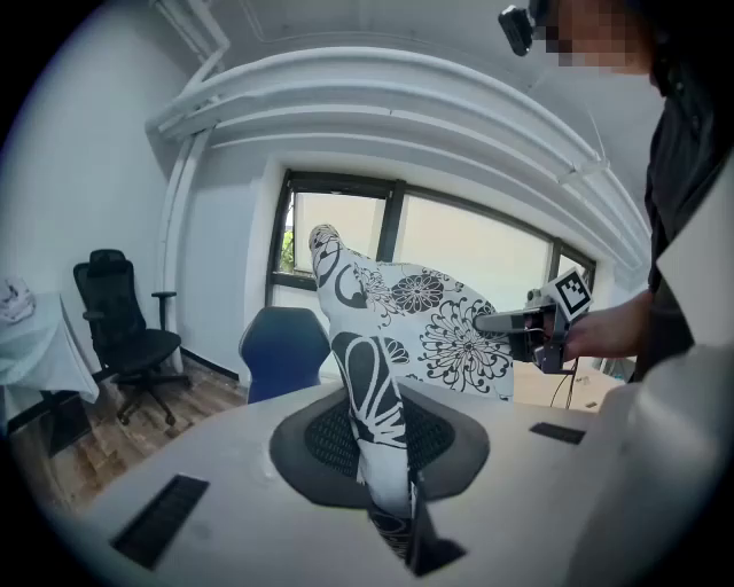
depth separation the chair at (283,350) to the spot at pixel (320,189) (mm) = 321
